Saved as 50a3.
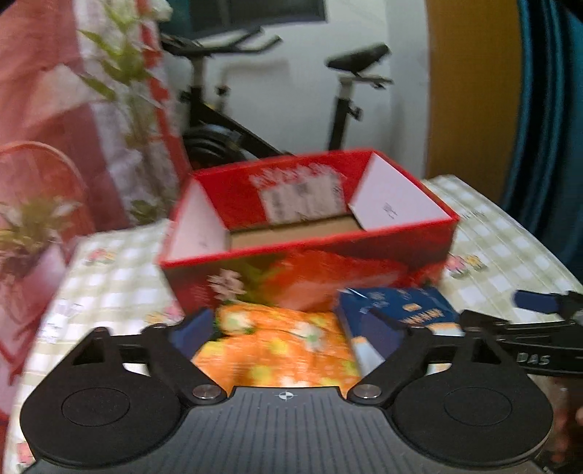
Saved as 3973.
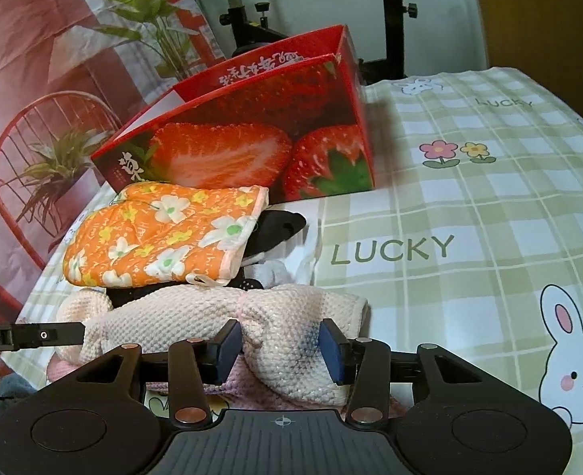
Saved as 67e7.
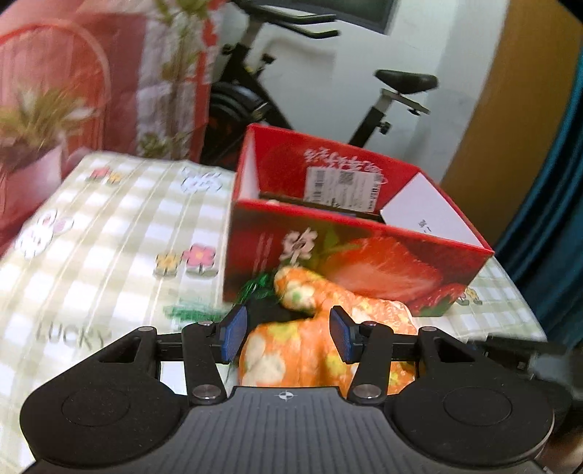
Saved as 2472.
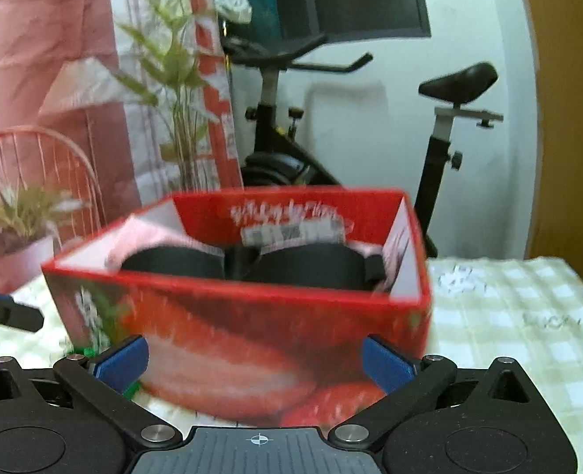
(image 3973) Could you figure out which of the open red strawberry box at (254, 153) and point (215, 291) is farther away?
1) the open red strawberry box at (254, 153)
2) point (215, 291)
1)
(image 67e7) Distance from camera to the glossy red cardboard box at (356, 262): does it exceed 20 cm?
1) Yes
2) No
1)
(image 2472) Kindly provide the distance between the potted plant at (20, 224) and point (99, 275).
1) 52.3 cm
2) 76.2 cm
1)
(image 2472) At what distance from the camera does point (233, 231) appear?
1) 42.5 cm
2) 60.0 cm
1)
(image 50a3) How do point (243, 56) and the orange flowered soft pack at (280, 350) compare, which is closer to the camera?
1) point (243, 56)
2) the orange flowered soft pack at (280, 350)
2)
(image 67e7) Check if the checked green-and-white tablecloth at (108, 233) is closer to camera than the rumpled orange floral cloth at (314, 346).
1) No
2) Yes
1)
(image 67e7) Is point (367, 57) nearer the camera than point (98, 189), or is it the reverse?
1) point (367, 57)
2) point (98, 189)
2)
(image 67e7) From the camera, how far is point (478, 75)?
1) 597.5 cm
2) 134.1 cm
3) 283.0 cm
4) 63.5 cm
4)
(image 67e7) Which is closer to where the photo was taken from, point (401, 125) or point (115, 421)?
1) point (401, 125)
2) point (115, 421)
2)
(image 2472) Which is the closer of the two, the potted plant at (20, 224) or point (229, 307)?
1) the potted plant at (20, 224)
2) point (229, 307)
2)
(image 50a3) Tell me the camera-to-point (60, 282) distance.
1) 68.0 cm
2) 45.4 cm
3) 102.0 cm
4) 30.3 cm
2)
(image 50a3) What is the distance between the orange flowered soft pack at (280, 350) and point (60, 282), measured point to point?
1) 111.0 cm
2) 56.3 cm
2)
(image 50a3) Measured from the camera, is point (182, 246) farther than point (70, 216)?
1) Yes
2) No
2)
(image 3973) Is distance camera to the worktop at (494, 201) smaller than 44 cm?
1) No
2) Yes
2)
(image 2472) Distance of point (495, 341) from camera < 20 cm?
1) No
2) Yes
1)
